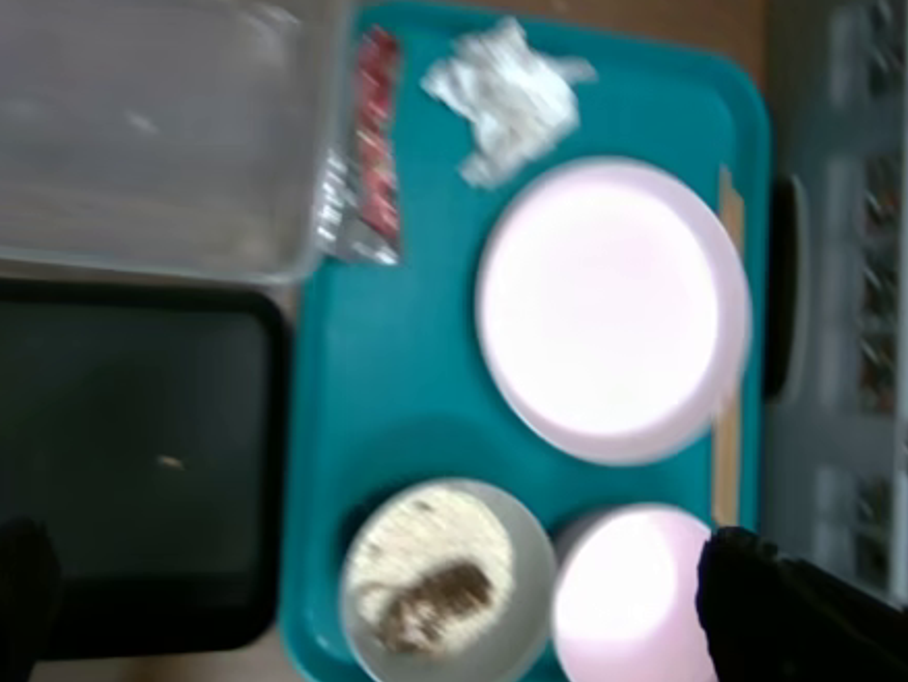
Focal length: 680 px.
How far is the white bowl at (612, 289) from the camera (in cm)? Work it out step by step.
Actual size ≈ 18.9 cm
Opposite edges: (613, 160), (613, 463)
Apparent size = 463 - 160 = 303 px
Depth = focal length × actual size / apparent size = 680 × 18.9 / 303 = 42.4 cm
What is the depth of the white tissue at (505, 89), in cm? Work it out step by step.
Actual size ≈ 8.3 cm
Opposite edges: (468, 35), (547, 150)
Apparent size = √((547 - 468)² + (150 - 35)²) = 140 px
Depth = focal length × actual size / apparent size = 680 × 8.3 / 140 = 40.3 cm
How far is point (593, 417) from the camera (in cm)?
42.9
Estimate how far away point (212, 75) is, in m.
0.390
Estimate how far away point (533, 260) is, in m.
0.423
